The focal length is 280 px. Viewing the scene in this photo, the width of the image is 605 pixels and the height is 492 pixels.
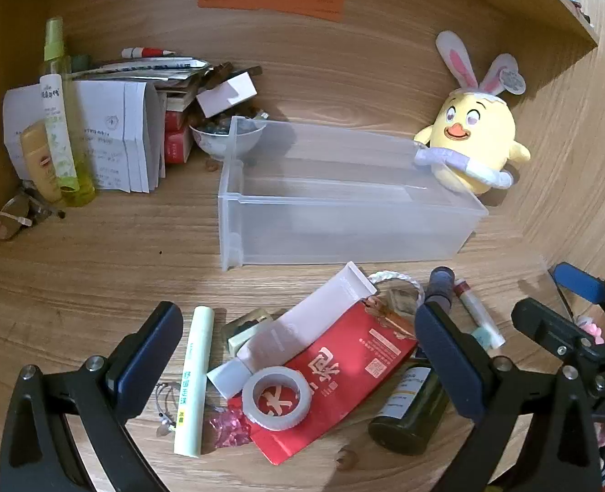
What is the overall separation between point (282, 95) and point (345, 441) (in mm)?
432

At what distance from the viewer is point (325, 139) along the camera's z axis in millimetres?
326

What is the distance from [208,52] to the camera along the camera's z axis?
313 mm

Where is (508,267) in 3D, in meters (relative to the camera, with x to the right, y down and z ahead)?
(0.276, 0.035, 0.301)

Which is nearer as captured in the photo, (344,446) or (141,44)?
(344,446)

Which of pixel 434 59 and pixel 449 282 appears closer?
pixel 449 282

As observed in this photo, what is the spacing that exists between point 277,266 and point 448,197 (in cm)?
22.0

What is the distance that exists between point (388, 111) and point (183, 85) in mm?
338

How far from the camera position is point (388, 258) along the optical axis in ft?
0.882

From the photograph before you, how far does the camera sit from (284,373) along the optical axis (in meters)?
0.149

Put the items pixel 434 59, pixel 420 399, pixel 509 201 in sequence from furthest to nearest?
pixel 509 201 > pixel 434 59 > pixel 420 399

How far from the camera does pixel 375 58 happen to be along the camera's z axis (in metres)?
0.358

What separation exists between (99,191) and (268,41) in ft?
1.013

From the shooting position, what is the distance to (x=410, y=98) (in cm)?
41.2

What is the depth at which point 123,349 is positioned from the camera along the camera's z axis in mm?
70

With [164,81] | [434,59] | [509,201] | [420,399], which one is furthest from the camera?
[509,201]

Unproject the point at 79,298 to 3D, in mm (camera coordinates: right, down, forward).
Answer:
(-187, 49, 178)

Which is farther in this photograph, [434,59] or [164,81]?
[434,59]

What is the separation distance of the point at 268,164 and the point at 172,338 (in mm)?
285

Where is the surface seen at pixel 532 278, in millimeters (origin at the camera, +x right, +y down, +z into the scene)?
(323, 53, 293)

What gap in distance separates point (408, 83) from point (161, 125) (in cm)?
39.1

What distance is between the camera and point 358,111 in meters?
0.421

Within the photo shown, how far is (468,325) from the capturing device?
0.229m
